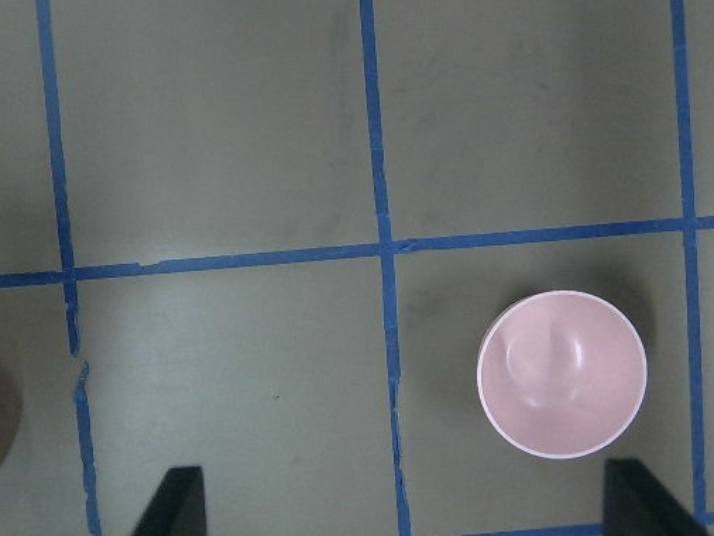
Q: Find the distance between the small pink bowl @ <563, 358> and the camera. Roughly is fine.
A: Around 51 centimeters
Q: i wonder if the small pink bowl @ <563, 358> is wider than 20 centimeters
A: No
